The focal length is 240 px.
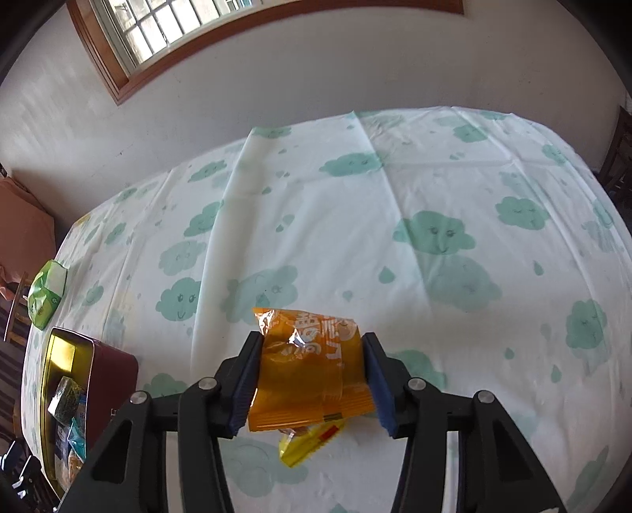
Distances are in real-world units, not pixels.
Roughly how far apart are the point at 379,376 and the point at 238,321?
10.4 cm

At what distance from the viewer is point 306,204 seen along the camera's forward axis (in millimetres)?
200

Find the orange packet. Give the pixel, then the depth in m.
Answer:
(312, 367), 0.090 m

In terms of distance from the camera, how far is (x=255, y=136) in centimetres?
28.6

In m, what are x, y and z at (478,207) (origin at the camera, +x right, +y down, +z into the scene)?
(0.147, -0.057, 0.171)

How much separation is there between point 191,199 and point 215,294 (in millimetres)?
137

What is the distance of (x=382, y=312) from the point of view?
14.2 centimetres

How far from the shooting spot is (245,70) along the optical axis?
2.138 ft

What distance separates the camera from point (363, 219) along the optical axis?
0.595ft

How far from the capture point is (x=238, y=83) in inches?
27.28

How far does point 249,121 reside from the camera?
0.84m

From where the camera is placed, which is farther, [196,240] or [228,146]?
[228,146]

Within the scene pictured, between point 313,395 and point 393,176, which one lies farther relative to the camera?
point 393,176

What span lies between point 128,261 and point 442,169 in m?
0.34

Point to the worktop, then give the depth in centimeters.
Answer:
(395,237), 16.9 centimeters

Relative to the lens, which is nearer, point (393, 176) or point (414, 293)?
point (414, 293)

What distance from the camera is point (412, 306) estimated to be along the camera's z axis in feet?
0.46

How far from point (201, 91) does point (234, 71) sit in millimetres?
164

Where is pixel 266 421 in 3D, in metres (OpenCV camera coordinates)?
(-0.019, 0.064, 0.090)
